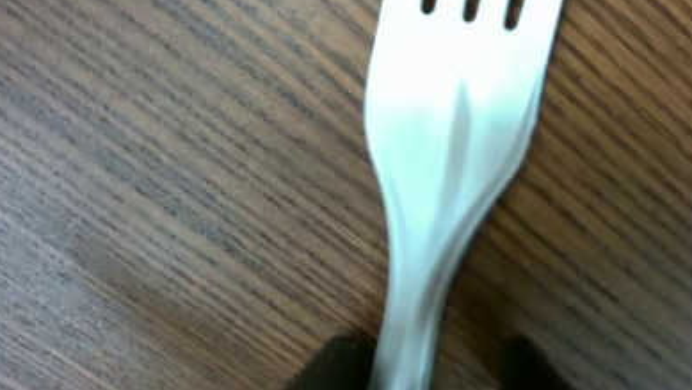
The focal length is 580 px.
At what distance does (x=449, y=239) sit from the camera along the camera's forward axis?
0.291 ft

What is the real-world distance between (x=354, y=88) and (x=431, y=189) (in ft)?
0.068

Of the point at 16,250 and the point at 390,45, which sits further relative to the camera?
the point at 16,250

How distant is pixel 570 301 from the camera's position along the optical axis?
0.313ft

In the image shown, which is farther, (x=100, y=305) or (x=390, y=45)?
(x=100, y=305)

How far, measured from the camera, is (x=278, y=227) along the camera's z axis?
0.100m

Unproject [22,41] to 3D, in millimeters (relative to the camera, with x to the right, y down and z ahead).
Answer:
(-51, -25, 99)

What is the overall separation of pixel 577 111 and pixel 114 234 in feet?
0.261

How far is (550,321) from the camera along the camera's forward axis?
0.317 feet

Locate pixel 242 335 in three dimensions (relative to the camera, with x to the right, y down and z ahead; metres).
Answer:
(-0.017, 0.024, 0.105)

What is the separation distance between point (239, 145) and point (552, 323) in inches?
2.39

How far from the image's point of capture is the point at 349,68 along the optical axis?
93mm

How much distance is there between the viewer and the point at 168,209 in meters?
0.102

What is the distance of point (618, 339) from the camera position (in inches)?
3.77

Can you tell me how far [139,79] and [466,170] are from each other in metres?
0.055

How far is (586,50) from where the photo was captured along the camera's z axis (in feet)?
0.282

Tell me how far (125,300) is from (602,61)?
0.089 metres

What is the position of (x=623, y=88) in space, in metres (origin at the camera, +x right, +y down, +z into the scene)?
(0.044, -0.017, 0.086)

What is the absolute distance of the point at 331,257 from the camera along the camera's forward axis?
0.100 meters

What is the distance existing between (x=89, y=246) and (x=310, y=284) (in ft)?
0.124
